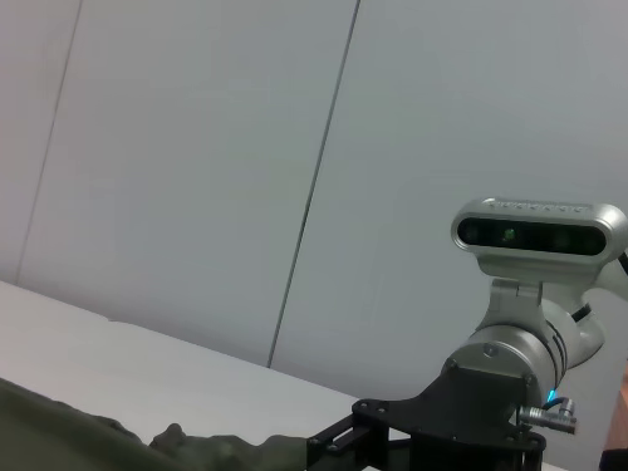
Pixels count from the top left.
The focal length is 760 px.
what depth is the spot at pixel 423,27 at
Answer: Roughly 0.891 meters.
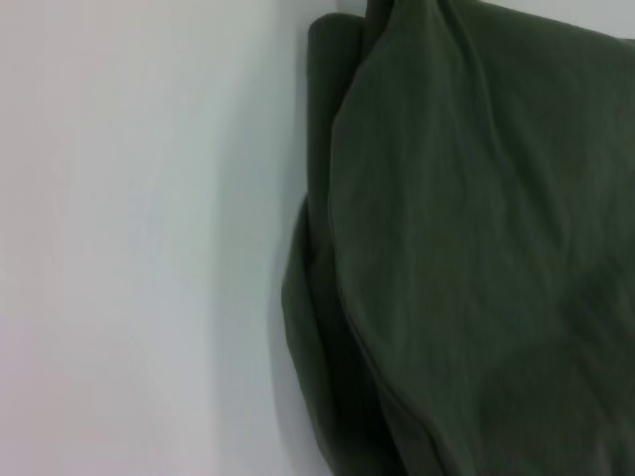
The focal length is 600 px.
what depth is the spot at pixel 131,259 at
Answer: Roughly 0.204 meters.
